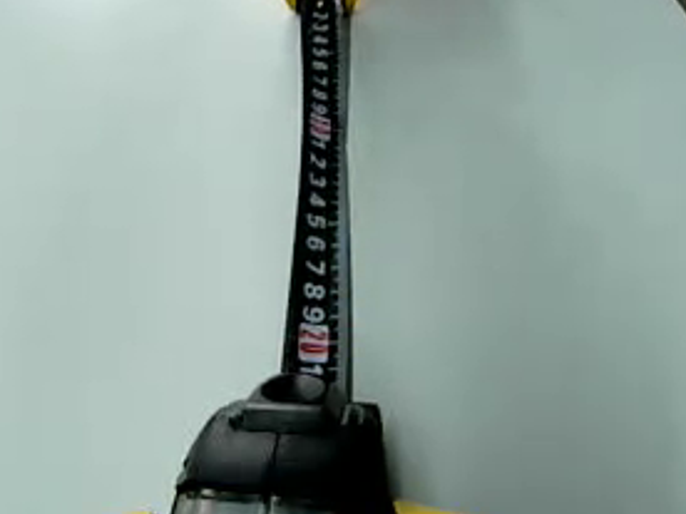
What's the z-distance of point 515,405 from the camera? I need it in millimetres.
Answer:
approx. 169 millimetres
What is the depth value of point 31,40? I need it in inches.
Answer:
approx. 11.8 inches
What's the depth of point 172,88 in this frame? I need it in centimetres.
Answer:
approx. 25.4 centimetres
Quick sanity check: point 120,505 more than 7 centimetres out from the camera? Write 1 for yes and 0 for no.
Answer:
1
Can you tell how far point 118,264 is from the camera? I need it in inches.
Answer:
approx. 8.1 inches
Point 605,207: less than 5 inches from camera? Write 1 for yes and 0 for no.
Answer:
0
